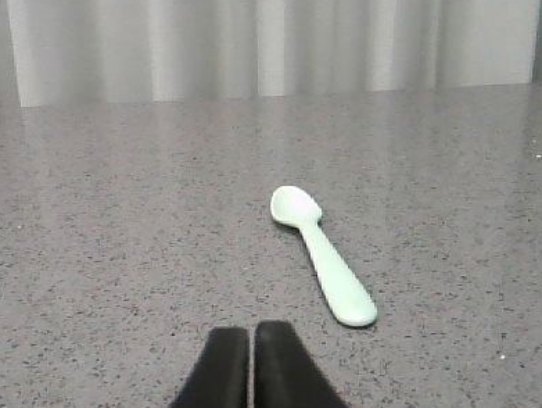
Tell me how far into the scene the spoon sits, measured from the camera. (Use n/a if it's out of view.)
Approximately 39.1 centimeters.
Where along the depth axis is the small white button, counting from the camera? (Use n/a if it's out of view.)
n/a
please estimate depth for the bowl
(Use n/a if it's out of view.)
n/a
